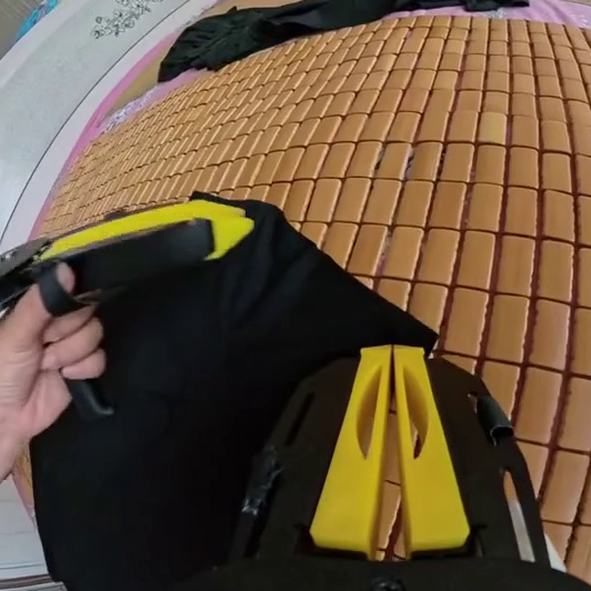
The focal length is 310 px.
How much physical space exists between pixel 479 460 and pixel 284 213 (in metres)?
0.22

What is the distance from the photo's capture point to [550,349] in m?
0.12

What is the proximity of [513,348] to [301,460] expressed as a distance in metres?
0.12

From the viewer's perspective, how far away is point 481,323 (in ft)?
0.46

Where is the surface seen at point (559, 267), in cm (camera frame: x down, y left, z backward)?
(-2.2, -13.8, -12.6)

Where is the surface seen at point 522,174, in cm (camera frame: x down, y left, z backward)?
(-8.5, -13.6, -15.6)

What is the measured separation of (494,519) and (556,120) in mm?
261

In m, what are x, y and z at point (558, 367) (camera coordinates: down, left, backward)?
(0.031, -0.126, -0.110)

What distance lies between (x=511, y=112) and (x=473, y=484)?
25.6cm

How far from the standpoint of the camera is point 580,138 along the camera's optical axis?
144 millimetres

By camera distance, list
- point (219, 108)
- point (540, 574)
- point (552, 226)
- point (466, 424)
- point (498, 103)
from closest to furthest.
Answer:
point (540, 574)
point (466, 424)
point (552, 226)
point (498, 103)
point (219, 108)

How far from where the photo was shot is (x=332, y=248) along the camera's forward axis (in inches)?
8.16

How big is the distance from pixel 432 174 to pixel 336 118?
118mm

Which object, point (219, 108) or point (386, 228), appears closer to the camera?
point (386, 228)

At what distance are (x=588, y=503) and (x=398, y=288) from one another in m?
0.16

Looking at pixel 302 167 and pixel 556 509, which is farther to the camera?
pixel 302 167

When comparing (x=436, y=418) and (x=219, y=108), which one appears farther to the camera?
(x=219, y=108)

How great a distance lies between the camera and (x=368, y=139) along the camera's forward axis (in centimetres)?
23.1

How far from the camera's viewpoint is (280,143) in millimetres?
284

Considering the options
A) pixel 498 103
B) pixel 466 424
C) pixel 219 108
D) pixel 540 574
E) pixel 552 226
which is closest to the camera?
pixel 540 574

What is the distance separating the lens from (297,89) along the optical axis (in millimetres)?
325

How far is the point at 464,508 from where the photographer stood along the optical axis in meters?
0.05

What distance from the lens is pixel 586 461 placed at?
0.282ft
